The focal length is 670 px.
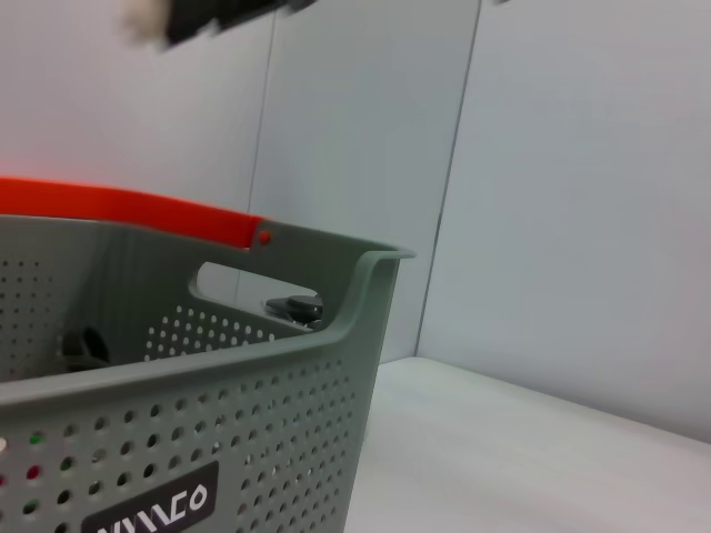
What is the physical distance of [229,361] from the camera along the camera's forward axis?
9.24 inches

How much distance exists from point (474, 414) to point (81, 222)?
1.528ft

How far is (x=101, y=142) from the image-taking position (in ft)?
1.579

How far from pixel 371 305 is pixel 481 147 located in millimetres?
629

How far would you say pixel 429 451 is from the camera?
61.8 centimetres

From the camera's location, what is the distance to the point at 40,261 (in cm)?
44.7

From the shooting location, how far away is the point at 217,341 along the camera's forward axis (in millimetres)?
459

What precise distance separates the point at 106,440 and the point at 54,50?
0.323 metres

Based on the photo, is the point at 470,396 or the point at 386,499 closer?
the point at 386,499

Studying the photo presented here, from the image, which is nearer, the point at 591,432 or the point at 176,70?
the point at 176,70

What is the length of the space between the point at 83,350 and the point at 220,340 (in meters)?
0.114

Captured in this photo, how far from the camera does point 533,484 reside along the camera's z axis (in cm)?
58.1

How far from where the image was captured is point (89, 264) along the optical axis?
18.68 inches

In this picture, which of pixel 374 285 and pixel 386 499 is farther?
pixel 386 499

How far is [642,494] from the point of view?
600 mm

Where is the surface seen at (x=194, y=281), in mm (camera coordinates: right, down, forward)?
(-108, 7, 476)

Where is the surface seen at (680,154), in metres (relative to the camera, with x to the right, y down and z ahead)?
(0.389, -0.136, 0.801)

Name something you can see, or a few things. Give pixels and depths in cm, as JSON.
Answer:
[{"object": "bin", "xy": [278, 365], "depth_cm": 27.3}]
